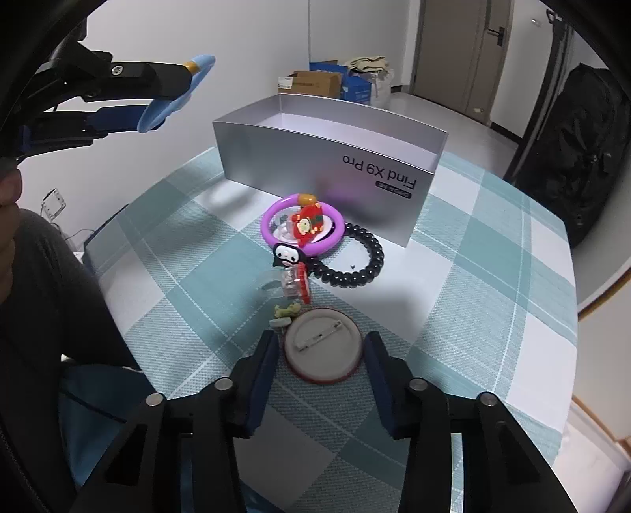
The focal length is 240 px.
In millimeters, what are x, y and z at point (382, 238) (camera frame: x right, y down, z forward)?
(43, -25, 169)

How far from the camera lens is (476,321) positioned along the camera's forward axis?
0.431 feet

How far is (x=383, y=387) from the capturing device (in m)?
0.08

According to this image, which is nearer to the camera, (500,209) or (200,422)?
(200,422)

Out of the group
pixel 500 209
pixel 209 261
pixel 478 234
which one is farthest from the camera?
pixel 500 209

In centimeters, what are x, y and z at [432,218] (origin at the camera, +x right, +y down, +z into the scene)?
(9.3, -4.7, 18.5)

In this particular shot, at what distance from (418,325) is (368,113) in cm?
18.7

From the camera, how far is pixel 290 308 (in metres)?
0.13

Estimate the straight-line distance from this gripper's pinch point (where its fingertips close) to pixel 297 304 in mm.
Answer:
25

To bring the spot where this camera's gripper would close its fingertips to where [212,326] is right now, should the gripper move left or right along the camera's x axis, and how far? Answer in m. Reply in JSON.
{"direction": "left", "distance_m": 0.064}

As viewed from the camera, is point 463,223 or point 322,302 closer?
point 322,302

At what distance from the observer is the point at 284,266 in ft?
0.50

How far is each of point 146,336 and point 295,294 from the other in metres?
0.10

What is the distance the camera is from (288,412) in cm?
10.4

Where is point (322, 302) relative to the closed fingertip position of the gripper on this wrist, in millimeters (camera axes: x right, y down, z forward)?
(-1, -20, 10)

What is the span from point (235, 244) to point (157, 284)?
0.212ft

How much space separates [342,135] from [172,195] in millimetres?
182

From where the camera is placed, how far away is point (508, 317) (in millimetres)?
131

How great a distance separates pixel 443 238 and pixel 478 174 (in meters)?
0.15

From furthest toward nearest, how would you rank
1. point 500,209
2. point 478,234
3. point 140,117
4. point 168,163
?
point 168,163 → point 500,209 → point 478,234 → point 140,117

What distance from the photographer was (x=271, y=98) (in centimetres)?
20.0

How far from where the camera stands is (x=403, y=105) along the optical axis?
61.28 inches

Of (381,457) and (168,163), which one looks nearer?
(381,457)

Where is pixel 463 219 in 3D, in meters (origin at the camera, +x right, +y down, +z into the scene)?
(0.125, -0.048, 0.186)

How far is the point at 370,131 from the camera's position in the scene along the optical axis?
199 millimetres

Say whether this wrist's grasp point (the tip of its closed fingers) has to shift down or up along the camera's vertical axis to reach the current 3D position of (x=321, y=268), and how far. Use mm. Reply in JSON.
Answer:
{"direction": "up", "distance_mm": 40}

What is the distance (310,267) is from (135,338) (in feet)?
0.41
